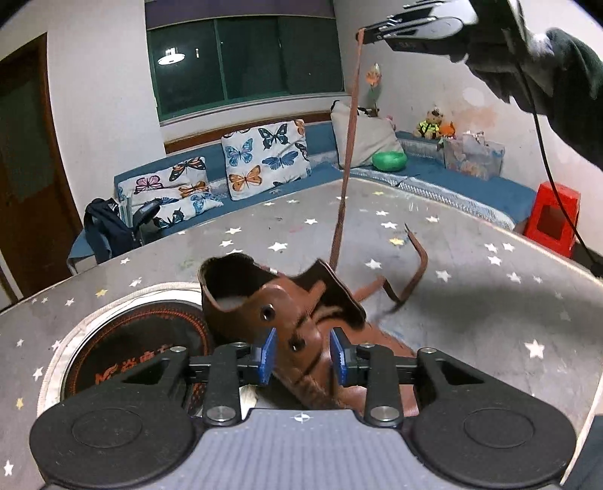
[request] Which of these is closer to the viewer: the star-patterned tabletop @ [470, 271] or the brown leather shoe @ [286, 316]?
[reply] The brown leather shoe
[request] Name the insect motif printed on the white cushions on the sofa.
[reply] butterflies
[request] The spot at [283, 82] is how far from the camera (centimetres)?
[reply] 252.6 cm
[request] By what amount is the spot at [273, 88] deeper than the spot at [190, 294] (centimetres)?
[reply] 214.1 cm
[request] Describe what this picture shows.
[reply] Two gripper devices work at a brown leather shoe on a table, one holding up its lace, with a blue sofa and cushions in the background.
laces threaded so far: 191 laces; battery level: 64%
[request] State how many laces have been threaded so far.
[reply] 191 laces
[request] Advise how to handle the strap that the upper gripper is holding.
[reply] Grip it firmly and pull gently
